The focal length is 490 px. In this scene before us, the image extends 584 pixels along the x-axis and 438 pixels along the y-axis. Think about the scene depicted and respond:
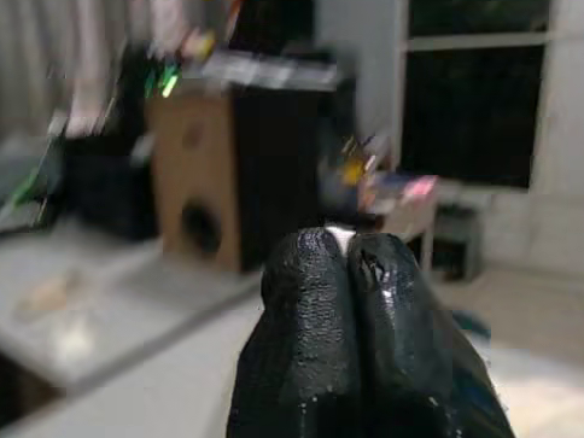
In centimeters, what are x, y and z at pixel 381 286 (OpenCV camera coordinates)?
(1.3, 1.0, 7.2)

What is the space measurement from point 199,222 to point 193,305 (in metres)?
0.189

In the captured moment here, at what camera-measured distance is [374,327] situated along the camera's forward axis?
66mm

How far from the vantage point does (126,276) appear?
90.5cm

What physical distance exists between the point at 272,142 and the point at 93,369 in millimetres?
482

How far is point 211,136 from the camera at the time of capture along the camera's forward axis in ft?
2.830

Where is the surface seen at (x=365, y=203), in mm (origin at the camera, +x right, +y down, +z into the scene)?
(176, -35, 1175)

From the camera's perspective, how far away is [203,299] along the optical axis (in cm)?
82.4

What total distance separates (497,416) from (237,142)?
0.807m

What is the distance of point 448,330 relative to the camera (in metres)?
0.065

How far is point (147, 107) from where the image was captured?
0.952 meters

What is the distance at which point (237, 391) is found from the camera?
0.202ft

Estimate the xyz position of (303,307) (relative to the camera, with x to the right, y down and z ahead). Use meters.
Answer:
(0.002, 0.012, 0.068)

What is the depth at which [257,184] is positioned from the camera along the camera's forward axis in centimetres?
89.2

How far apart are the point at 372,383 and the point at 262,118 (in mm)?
844

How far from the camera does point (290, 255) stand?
8.2cm
